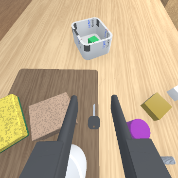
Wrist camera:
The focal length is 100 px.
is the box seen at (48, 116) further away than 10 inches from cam nope
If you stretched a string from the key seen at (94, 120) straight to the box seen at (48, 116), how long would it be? 3.7 inches
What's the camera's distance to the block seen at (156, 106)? 8.9 inches
